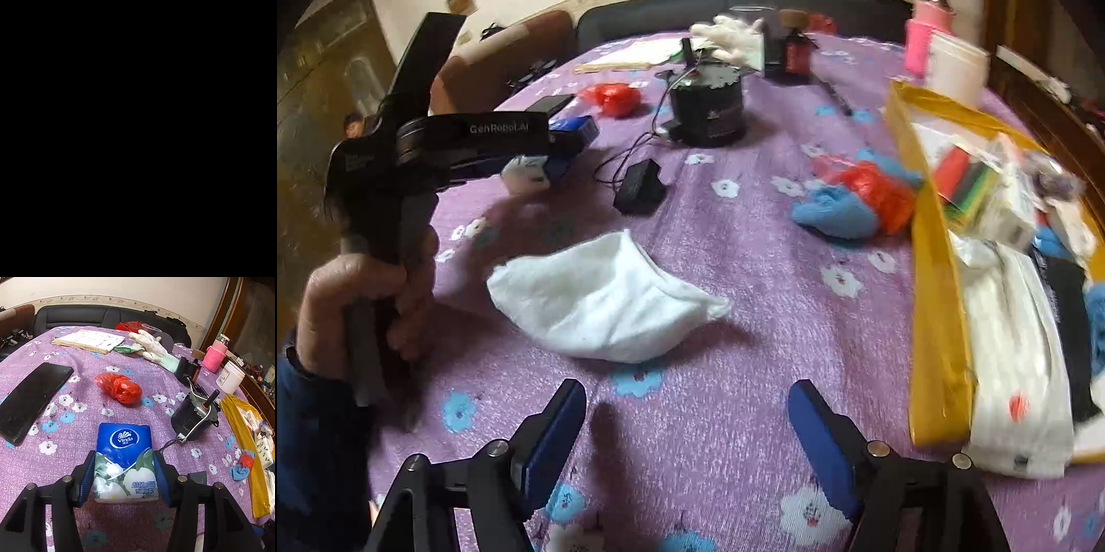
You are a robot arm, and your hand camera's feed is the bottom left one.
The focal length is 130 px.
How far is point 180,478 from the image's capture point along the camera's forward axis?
2.97 inches

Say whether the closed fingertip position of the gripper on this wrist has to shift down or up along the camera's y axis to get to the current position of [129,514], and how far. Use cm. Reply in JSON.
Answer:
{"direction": "down", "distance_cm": 5.7}

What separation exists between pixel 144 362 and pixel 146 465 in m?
0.279

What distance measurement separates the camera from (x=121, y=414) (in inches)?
7.08

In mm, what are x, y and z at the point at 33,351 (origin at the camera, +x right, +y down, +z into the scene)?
(-272, -176, 233)

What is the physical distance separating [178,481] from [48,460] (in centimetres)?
12.5

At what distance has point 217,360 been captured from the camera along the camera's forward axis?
449 mm

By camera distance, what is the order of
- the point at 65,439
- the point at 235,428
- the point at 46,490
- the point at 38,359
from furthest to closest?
1. the point at 235,428
2. the point at 38,359
3. the point at 65,439
4. the point at 46,490

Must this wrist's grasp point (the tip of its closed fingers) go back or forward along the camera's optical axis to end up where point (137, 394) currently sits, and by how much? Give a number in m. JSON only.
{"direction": "forward", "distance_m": 0.053}

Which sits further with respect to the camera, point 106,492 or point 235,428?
point 235,428

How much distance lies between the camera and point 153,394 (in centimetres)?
23.5

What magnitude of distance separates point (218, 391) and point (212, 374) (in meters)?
0.420

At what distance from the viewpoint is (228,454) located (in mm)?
194

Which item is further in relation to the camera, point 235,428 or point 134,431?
point 235,428

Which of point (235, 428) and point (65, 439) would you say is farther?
point (235, 428)

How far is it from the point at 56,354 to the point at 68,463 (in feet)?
0.875

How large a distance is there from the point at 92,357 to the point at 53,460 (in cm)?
23.4

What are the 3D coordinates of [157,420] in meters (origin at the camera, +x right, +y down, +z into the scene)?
(0.031, 0.009, 0.193)

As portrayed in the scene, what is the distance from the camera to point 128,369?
0.268 meters

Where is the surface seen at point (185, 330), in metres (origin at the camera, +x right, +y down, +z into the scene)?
(0.611, -1.020, 1.277)

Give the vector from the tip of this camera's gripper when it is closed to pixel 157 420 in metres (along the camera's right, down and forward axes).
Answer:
(0.044, -0.031, 0.066)

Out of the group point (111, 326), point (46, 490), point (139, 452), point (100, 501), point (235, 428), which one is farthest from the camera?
point (111, 326)

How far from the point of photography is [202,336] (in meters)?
1.475

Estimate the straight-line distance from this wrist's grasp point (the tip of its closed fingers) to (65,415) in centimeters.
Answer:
9.0

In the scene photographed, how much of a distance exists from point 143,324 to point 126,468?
4.409 feet

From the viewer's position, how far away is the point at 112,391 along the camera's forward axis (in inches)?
7.22

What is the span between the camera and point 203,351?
139.6cm
